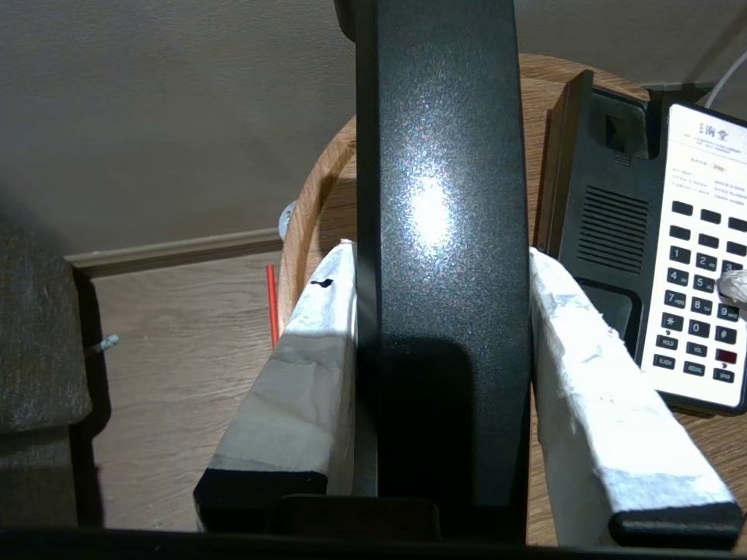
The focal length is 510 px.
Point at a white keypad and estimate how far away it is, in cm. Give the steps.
Pixel: (693, 356)
Endpoints: (690, 398), (722, 119)
Size in pixels = √((722 - 690)² + (398 - 119)²) = 281 px
Real size ≈ 19.4 cm
Distance from the camera = focal length × real size / size in pixels = 510 × 19.4 / 281 = 35.2 cm
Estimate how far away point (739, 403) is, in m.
0.325
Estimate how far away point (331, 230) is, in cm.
32.7
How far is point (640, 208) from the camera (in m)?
0.325
